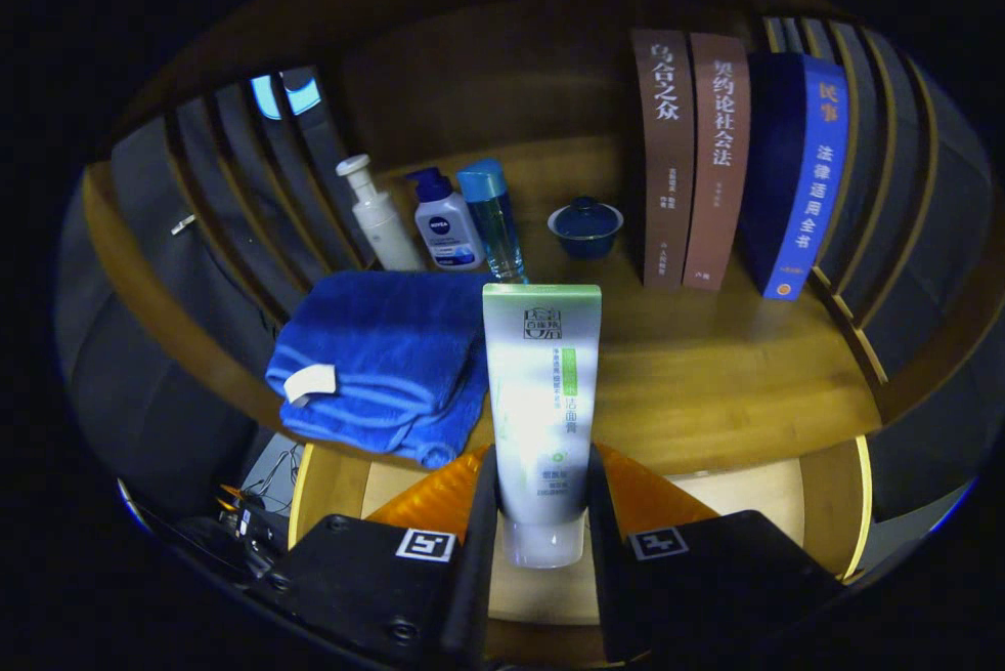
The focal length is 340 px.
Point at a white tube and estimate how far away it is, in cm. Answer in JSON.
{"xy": [539, 316], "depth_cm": 10.4}
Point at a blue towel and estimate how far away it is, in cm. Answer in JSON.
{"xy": [385, 324], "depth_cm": 23.4}
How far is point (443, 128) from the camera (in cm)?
32.6
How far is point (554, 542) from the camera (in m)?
0.109
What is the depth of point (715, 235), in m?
0.248
